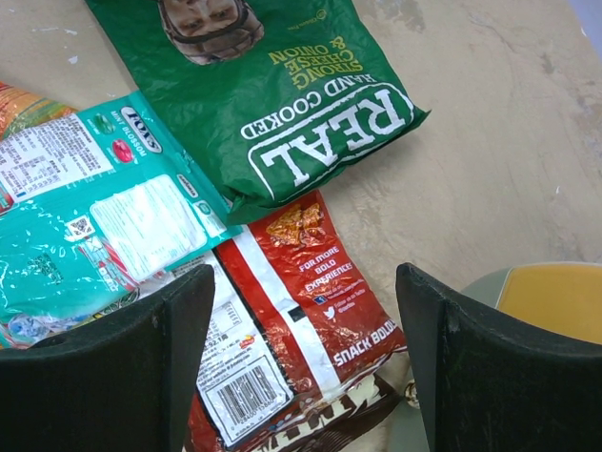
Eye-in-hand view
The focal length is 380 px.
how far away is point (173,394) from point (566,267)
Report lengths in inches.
9.1 in

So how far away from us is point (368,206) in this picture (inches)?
13.4 in

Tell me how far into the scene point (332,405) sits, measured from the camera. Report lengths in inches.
11.1 in

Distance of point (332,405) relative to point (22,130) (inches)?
11.3 in

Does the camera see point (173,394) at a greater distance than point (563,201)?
nope

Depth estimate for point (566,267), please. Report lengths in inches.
8.8 in

